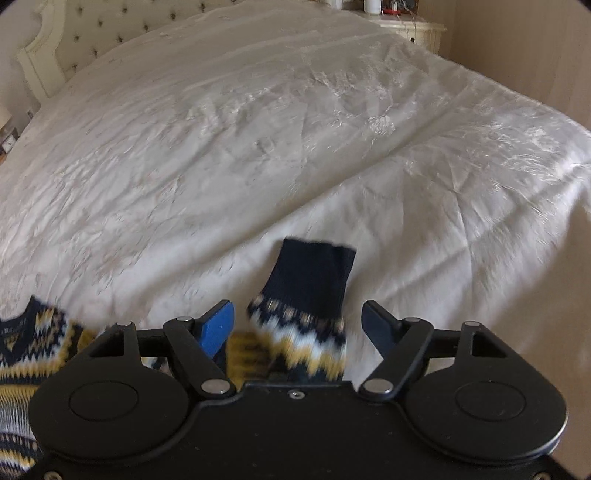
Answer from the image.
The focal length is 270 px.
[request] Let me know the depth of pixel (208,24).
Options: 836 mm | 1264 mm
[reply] 836 mm
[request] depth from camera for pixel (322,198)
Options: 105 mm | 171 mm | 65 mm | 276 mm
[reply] 276 mm
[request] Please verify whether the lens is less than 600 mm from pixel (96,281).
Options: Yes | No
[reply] Yes
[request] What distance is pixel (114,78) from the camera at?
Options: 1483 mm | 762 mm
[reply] 762 mm
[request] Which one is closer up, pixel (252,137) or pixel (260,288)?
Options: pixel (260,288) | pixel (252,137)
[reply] pixel (260,288)
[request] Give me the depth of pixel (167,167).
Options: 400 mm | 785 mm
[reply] 400 mm
